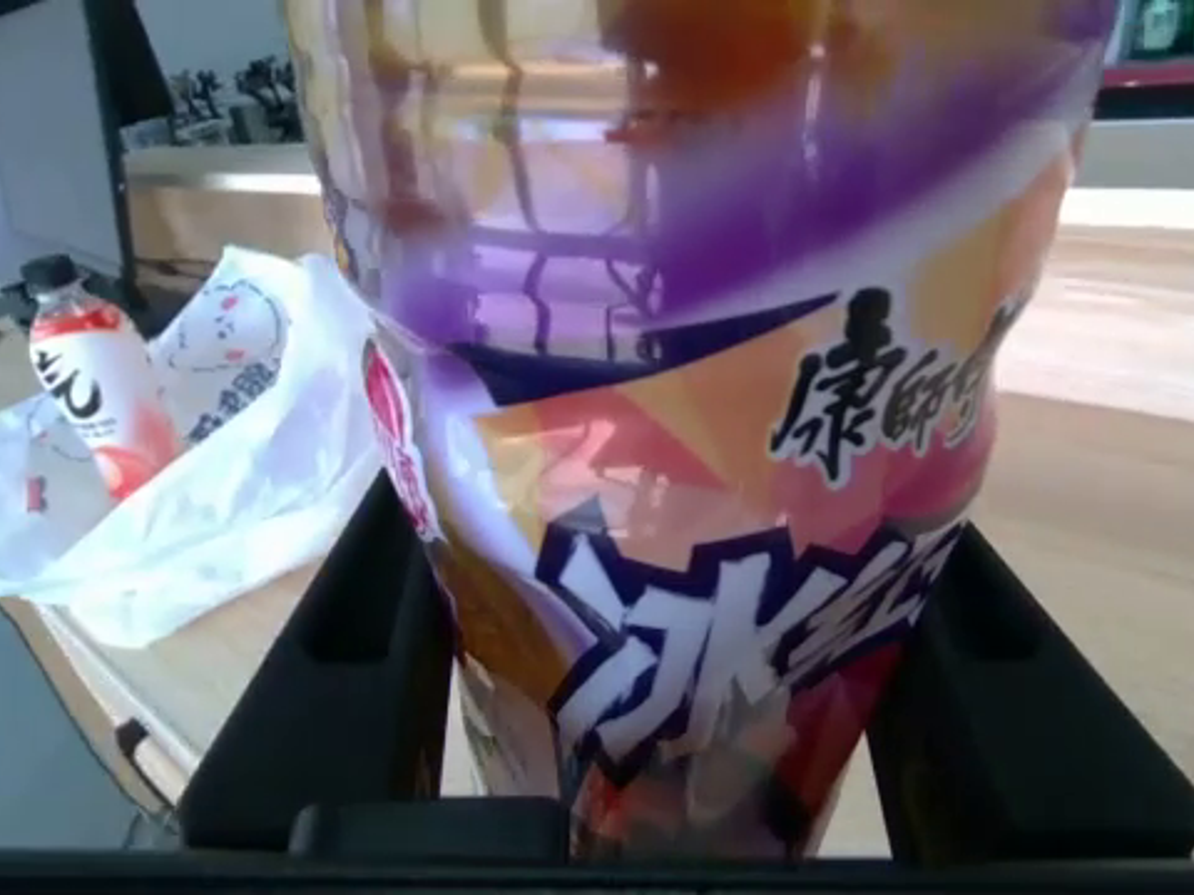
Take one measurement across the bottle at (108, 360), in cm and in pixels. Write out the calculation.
Physical size ≈ 7.2 cm
Edges: (51, 396), (142, 339)
Size in the image = √((142 − 51)² + (396 − 339)²) = 107 px
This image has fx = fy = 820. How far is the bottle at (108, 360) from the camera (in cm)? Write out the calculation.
Distance = focal length × physical size ÷ size in the image = 820 × 7.2 ÷ 107 = 55.2 cm
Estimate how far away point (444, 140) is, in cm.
5.6
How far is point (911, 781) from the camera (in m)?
0.087
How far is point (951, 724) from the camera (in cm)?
7.7
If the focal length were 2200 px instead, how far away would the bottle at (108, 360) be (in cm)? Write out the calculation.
Distance = focal length × physical size ÷ size in the image = 2200 × 7.2 ÷ 107 = 148.0 cm
